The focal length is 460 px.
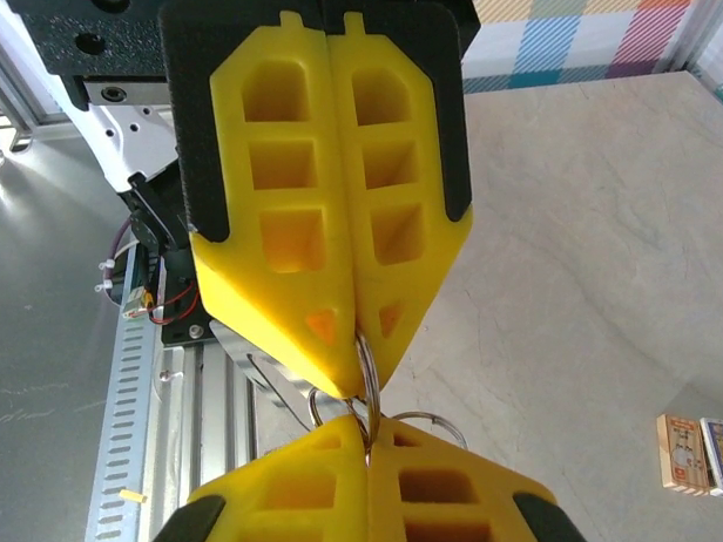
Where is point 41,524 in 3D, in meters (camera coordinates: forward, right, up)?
(0.365, -0.256, -0.204)

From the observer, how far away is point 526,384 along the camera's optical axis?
43.3cm

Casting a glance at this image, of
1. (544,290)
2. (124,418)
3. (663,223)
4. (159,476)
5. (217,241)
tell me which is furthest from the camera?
(663,223)

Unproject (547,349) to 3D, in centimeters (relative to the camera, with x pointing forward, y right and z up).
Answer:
(45.4, 18.4, -7.7)

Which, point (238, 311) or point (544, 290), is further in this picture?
point (544, 290)

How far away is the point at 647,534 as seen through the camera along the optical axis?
0.361 meters

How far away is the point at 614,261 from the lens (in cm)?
51.6

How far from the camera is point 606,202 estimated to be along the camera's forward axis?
1.864ft

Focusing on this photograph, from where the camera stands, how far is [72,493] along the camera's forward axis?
1.239ft

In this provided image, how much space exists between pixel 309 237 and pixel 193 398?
39.4 cm

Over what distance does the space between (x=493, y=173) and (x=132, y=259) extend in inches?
17.81

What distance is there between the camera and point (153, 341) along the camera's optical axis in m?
0.458

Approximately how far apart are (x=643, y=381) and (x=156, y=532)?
44.7cm

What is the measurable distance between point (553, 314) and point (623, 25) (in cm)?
53.6

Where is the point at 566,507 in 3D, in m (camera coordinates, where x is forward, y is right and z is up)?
(0.373, 0.167, -0.193)

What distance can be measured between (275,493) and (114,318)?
1.542 ft

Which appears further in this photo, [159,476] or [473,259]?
[473,259]

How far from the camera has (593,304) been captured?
48.3cm

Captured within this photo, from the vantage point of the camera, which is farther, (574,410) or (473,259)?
(473,259)

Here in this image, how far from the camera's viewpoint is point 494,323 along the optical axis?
47.1 centimetres

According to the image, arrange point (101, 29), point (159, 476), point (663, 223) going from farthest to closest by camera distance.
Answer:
point (663, 223) > point (159, 476) > point (101, 29)

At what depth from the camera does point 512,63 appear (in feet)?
2.419
